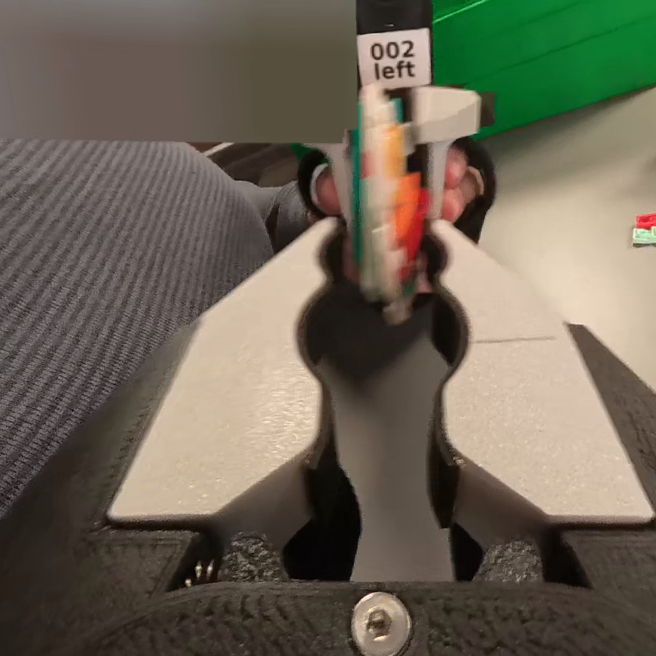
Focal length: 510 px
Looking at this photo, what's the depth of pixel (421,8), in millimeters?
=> about 241 mm
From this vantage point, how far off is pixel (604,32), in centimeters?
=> about 29.8 cm
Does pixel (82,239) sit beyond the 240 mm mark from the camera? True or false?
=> false
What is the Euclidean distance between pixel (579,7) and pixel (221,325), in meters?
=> about 0.333 m
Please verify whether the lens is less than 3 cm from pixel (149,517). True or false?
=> false
